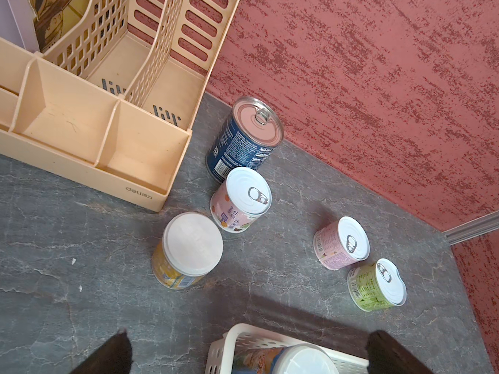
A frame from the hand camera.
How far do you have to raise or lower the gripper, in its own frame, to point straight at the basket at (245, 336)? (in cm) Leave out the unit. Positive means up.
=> -12.6
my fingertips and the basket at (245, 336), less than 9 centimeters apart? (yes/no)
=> no
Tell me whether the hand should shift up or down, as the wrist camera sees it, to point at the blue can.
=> up
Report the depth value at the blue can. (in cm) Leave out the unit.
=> 33.3
